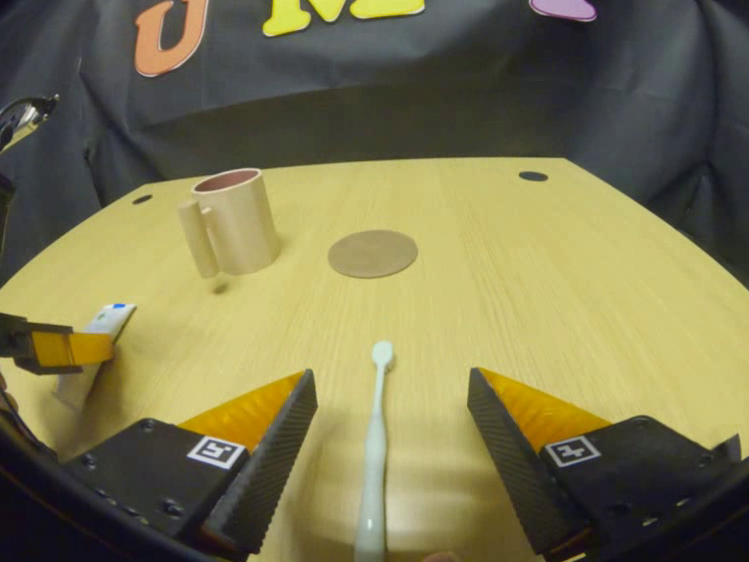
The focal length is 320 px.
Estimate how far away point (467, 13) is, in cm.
46.0
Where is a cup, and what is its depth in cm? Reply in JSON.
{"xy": [234, 221], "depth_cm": 26.5}
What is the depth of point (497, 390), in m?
0.116
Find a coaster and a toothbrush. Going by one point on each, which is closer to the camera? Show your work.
Coaster: at (374, 254), depth ≈ 31.0 cm
Toothbrush: at (374, 453), depth ≈ 12.2 cm
Comparison: 12.2 < 31.0
Answer: toothbrush
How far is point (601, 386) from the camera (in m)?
0.148
